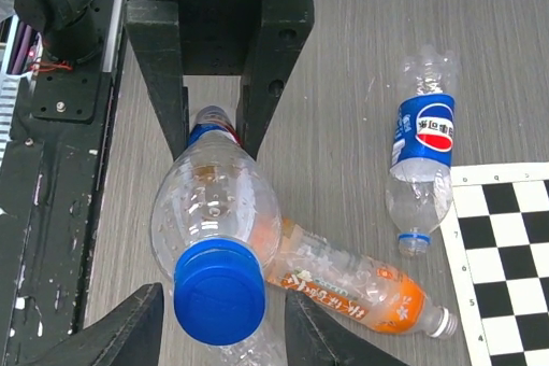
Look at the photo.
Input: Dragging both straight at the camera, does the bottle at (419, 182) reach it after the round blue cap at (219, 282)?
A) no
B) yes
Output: B
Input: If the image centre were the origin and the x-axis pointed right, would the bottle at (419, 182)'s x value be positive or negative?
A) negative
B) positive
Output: B
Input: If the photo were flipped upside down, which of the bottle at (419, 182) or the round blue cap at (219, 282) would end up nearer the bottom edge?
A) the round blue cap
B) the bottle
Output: B
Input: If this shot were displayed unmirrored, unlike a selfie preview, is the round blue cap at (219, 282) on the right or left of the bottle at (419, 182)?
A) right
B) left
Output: B
